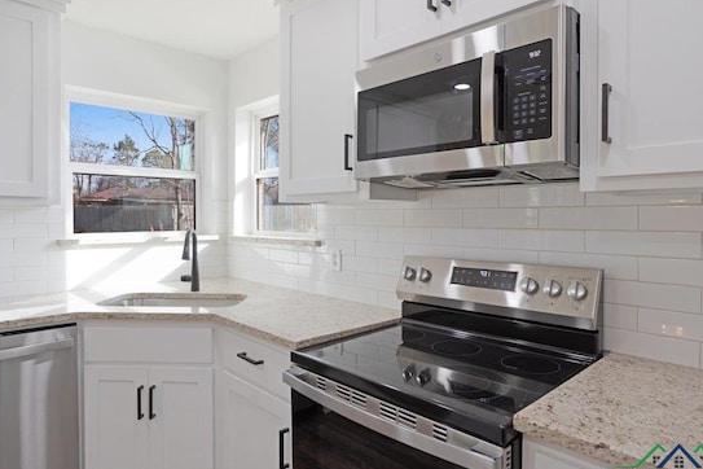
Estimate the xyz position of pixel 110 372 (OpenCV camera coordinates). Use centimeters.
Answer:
(-102, 58, 194)

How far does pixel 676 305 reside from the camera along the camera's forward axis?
1.30 meters

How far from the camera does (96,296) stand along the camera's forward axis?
234 cm

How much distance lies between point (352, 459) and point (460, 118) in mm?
987

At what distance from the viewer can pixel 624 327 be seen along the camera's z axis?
1.39 meters

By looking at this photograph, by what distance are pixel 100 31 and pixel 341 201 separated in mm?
1794

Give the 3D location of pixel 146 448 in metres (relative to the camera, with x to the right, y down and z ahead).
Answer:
(-0.87, 0.91, 1.97)

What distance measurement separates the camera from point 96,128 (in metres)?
2.65

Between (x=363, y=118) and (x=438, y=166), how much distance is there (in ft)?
1.23

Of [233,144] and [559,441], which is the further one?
[233,144]

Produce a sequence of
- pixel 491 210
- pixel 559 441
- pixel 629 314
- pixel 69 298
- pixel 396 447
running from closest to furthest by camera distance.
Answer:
pixel 559 441 < pixel 396 447 < pixel 629 314 < pixel 491 210 < pixel 69 298

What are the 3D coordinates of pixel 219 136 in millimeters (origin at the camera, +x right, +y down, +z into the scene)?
(-880, -652, 3054)

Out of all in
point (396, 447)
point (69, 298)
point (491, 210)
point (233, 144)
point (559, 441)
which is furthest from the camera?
point (233, 144)

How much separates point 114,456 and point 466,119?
196 centimetres

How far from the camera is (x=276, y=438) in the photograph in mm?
1613

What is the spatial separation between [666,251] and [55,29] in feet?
8.55

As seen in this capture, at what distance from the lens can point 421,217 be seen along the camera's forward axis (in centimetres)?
191

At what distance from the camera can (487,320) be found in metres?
1.60

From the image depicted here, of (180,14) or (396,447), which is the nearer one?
(396,447)

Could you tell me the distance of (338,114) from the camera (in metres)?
1.80

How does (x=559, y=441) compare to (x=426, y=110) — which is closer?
(x=559, y=441)

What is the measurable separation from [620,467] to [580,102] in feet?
2.68

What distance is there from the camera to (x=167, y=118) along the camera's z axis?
293cm
